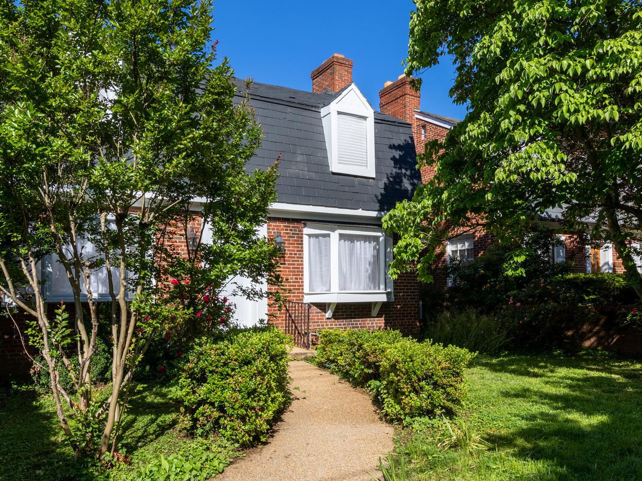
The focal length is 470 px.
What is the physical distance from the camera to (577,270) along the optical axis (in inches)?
661

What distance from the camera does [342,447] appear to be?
4.94m

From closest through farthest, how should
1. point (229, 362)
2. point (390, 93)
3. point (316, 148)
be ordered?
point (229, 362)
point (316, 148)
point (390, 93)

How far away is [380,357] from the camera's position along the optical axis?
650 centimetres

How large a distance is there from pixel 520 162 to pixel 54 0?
614 cm

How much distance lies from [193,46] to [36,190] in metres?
2.06

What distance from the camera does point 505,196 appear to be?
8195 millimetres

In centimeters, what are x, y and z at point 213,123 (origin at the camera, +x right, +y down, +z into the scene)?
(-107, -114, 458)

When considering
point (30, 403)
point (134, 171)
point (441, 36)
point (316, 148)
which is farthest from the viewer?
point (316, 148)

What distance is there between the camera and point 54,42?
4.22 metres

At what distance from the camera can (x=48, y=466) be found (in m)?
4.15

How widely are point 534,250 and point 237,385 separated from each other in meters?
11.1

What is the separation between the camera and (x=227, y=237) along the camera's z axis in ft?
16.2

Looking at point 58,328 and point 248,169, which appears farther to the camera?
point 248,169

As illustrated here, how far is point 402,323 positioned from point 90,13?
10415 millimetres

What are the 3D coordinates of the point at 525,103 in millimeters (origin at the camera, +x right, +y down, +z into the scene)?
(2997, -2014, 7591)

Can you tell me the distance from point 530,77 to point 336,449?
5661 mm

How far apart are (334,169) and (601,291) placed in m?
7.48

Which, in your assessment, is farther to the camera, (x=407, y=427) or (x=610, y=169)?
(x=610, y=169)

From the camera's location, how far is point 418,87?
10.5 meters

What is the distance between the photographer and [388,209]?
1256 centimetres

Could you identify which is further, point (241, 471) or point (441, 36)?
point (441, 36)

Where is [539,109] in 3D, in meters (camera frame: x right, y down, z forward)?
(3.18, -1.90, 7.52)
